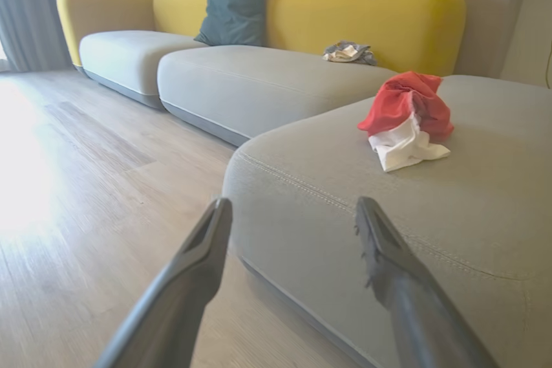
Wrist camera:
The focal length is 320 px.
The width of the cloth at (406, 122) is 14 cm.
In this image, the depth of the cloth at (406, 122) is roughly 47 cm.
